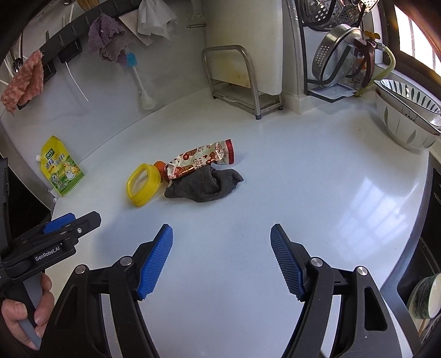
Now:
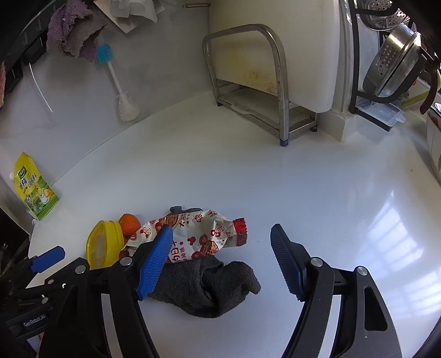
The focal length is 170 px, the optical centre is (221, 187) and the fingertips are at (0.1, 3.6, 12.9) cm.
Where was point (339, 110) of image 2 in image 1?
[296, 93]
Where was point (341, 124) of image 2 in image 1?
[297, 102]
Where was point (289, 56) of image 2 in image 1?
[255, 63]
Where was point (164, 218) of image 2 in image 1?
[189, 151]
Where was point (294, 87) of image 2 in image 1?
[259, 81]
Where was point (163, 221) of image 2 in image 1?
[188, 153]
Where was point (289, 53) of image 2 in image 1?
[254, 62]
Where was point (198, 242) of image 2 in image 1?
[208, 156]
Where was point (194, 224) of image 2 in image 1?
[206, 149]
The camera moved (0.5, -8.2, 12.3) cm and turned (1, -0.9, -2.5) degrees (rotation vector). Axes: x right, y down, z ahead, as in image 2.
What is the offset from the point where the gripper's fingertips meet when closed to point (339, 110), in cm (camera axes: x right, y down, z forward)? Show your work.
In image 1: (296, 93)
Lens distortion: too large to triangulate
Depth by eye ≈ 18.8 cm
Right of the camera ≈ 17.6 cm
Down from the camera ≈ -11.7 cm
From the fingertips = (right, down, depth) - fingertips = (17.6, -11.7, 18.8) - (0.1, 3.6, 12.9) = (17.5, -15.3, 5.9) cm
Would closing now pinch that exact spot? no
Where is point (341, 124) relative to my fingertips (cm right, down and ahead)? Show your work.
In image 1: (297, 102)
Lens distortion: too large to triangulate
Depth by eye ≈ 19.1 cm
Right of the camera ≈ 17.6 cm
Down from the camera ≈ -9.3 cm
From the fingertips = (right, down, depth) - fingertips = (17.6, -9.3, 19.1) - (0.1, 3.6, 12.9) = (17.5, -12.9, 6.2) cm
Would closing now pinch that exact spot? no
